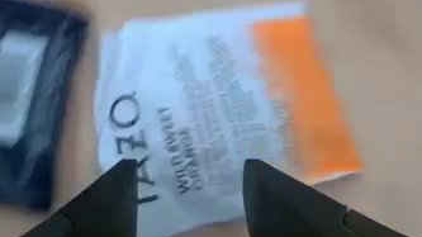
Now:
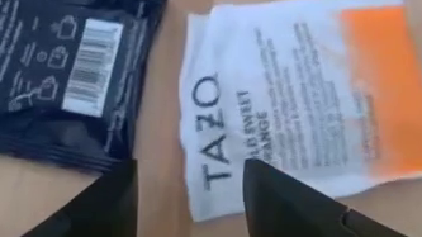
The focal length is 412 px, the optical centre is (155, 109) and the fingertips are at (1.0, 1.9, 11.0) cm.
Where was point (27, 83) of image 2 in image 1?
out of view
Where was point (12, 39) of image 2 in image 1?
out of view
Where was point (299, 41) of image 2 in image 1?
[214, 53]
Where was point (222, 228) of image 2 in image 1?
out of view
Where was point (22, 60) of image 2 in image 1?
out of view
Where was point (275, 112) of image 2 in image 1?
[198, 126]
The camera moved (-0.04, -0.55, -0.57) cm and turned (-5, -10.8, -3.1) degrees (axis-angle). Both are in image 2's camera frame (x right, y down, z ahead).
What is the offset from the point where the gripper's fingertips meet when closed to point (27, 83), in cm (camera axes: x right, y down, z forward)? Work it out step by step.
Same point in image 1: out of view, so can't triangulate
Depth by eye ≈ 12.8 cm
Right of the camera = (x − centre x) × depth ÷ focal length = (27 − 155) × 12.8 ÷ 412 = -4.0 cm
Down from the camera = (y − centre y) × depth ÷ focal length = (83 − 109) × 12.8 ÷ 412 = -0.8 cm
Offset = (right, down, depth) − fingertips = (-4.0, -0.8, 12.8) − (1.0, 1.9, 11.0) = (-5.0, -2.7, 1.8) cm
Between the fingers? no
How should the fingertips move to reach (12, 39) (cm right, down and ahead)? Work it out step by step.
Same point in image 1: out of view, so can't triangulate
Depth by eye ≈ 13.2 cm
Right of the camera = (x − centre x) × depth ÷ focal length = (12 − 155) × 13.2 ÷ 412 = -4.6 cm
Down from the camera = (y − centre y) × depth ÷ focal length = (39 − 109) × 13.2 ÷ 412 = -2.2 cm
Offset = (right, down, depth) − fingertips = (-4.6, -2.2, 13.2) − (1.0, 1.9, 11.0) = (-5.6, -4.1, 2.2) cm
Between the fingers? no
